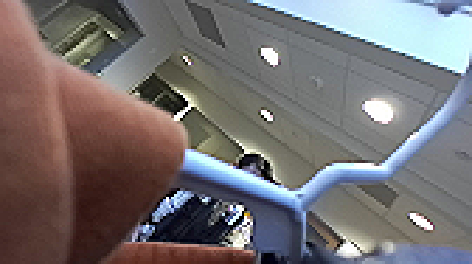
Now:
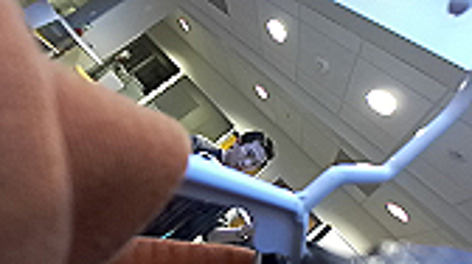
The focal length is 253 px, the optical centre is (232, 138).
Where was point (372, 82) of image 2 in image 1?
[365, 93]
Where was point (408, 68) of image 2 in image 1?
[397, 76]
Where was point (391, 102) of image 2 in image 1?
[388, 109]
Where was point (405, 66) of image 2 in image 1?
[394, 74]
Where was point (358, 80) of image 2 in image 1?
[353, 92]
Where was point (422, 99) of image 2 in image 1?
[417, 104]
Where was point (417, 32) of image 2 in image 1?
[398, 42]
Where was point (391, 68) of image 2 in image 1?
[382, 78]
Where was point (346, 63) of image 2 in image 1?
[339, 78]
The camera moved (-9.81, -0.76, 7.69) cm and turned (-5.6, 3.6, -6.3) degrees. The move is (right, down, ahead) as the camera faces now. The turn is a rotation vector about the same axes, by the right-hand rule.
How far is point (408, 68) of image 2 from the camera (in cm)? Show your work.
Match in image 1: (397, 76)
Lens distortion: small
With the camera's turn undone = (397, 76) rotated by (5.6, -3.6, 6.3) degrees = (386, 70)
Disparity in x = 386 − 408 = -22 px
Pixels from centre = 386 − 232 = 154 px
Depth = (focal length × move right − pixels from centre × move ahead) / disparity = (253 × (-9.81) − 154 × 7.69) / (-22) = (-2481.93 − 1184.26) / (-22) = -3666.19 / (-22) = 166.6 cm
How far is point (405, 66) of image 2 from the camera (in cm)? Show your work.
Match in image 1: (394, 74)
Lens distortion: small
With the camera's turn undone = (394, 74) rotated by (5.6, -3.6, 6.3) degrees = (383, 67)
Disparity in x = 383 − 405 = -22 px
Pixels from centre = 383 − 232 = 151 px
Depth = (focal length × move right − pixels from centre × move ahead) / disparity = (253 × (-9.81) − 151 × 7.69) / (-22) = (-2481.93 − 1161.19) / (-22) = -3643.12 / (-22) = 165.6 cm
